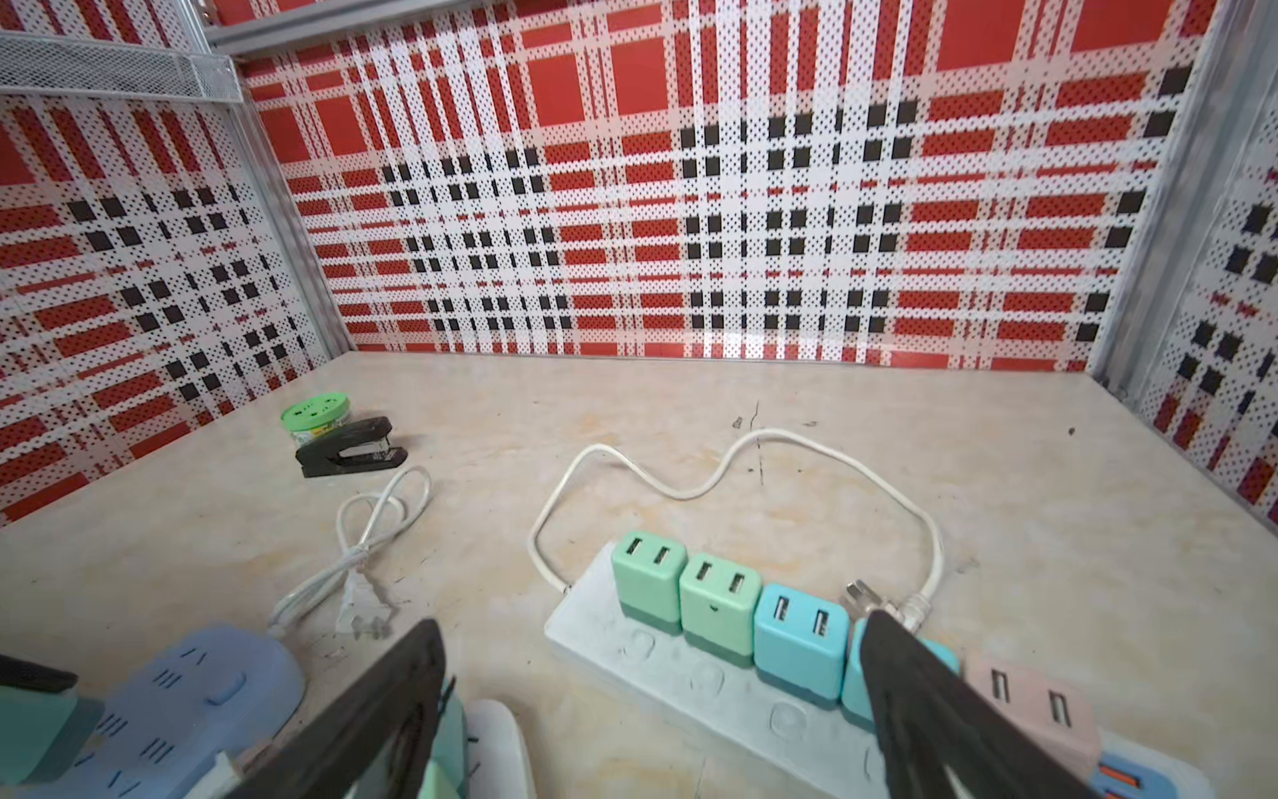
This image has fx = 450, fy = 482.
> Does the black stapler lie farther from the camera than the long white power strip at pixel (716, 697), or closer to it?
Options: closer | farther
farther
> If the long white power strip were picked up and set down at the black stapler, which way would it have moved across the image: left or right?
Options: right | left
left
> To reach the teal charger plug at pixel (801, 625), which is stationary, would the black stapler move closer to the camera or farther from the camera?
Options: closer | farther
closer
> Considering only the vertical axis of the image, is the long white power strip down or up from the black stapler?
Options: down | up
down
> In the picture, is the black stapler further left or further right than the teal charger plug?
Options: left | right
left
